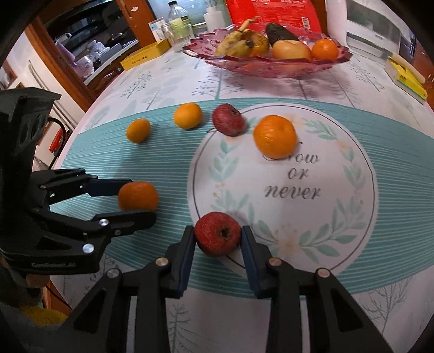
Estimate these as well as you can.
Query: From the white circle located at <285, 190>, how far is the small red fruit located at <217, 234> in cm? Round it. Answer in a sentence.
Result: distance from the white circle located at <285, 190> to the small red fruit located at <217, 234> is roughly 7 cm
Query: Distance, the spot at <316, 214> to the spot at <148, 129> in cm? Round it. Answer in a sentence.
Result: The spot at <148, 129> lies at a distance from the spot at <316, 214> of about 22 cm.
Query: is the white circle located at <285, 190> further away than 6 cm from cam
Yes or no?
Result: Yes
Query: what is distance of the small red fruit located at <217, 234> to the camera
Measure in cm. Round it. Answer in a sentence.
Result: The camera is separated from the small red fruit located at <217, 234> by 11 cm.
